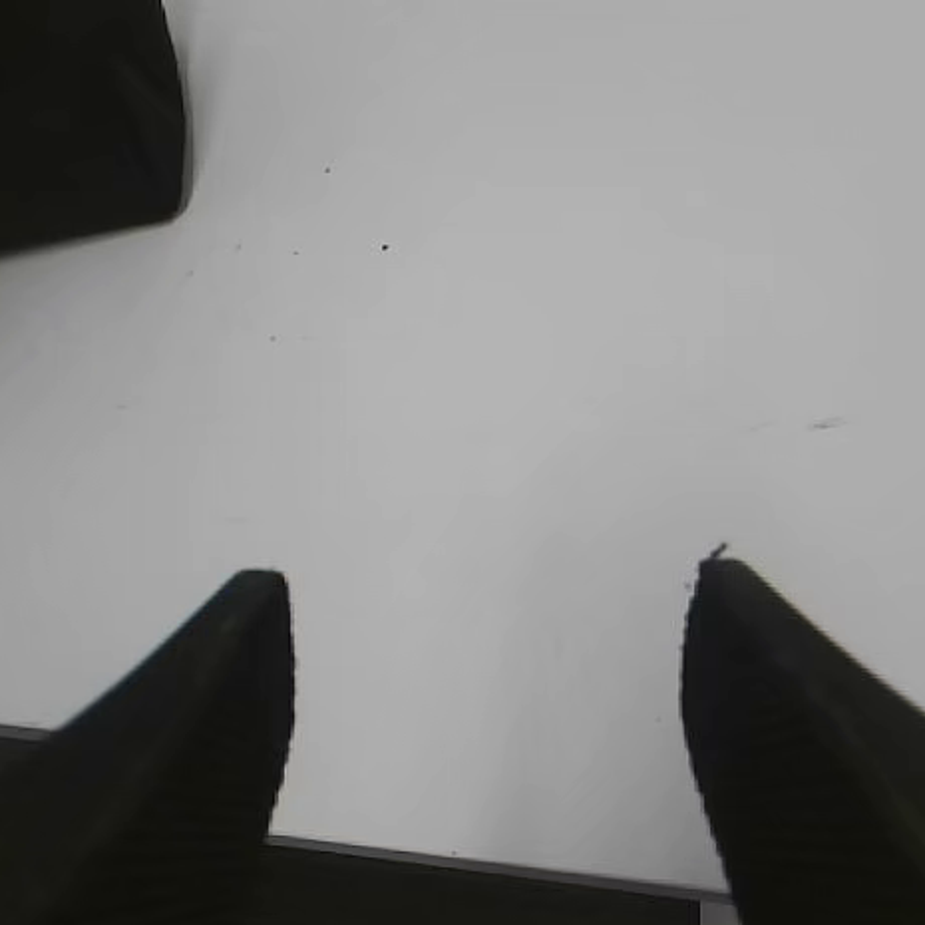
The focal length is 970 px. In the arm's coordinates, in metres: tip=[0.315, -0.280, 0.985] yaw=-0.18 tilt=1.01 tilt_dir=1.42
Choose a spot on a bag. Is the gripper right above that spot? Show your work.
Bag: pixel (20, 140)
Going straight down, the gripper lands at: (518, 922)
Error right in the image ≈ -0.213 m
Error up in the image ≈ 0.314 m
Image right, in the arm's axes = (cos(yaw), sin(yaw)) = (cos(-0.18), sin(-0.18)) = (0.984, -0.179)
Image up, in the arm's axes = (-sin(yaw), cos(yaw)) = (0.179, 0.984)
Move = error right × image right + error up × image up = -0.213 × (0.984, -0.179) + 0.314 × (0.179, 0.984) = (-0.153, 0.347) m
Goal = tip + move = (0.315, -0.280) + (-0.153, 0.347) = (0.162, 0.067) m
Distance to move = √((-0.153)² + 0.347²) = 0.379 m
Lined up (within 0.02 m)? 0.379 ≥ 0.02, so no
